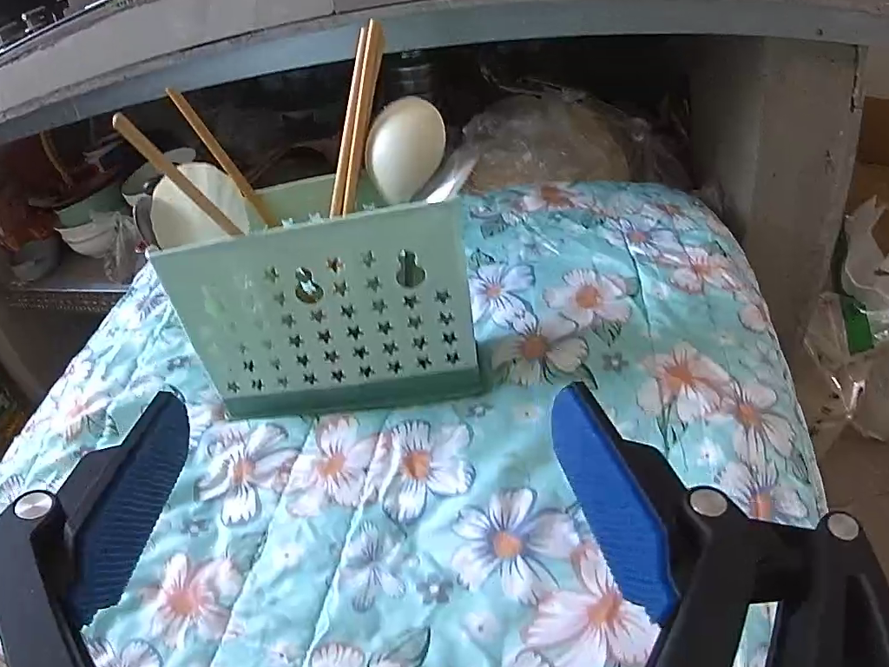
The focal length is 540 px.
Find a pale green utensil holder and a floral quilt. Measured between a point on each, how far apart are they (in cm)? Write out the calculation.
Pale green utensil holder: at (351, 312), depth ≈ 31.4 cm
Floral quilt: at (365, 610), depth ≈ 22.8 cm
Difference across the image ≈ 14.7 cm
Depth difference = 31.4 − 22.8 = 8.6 cm
Straight-line distance = √(difference across the image² + depth difference²) = √(14.7² + 8.6²) = 17.0 cm
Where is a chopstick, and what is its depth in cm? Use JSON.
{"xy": [181, 104], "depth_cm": 33.0}
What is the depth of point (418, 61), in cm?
85.1
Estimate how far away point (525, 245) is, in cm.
44.8
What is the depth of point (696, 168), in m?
0.618
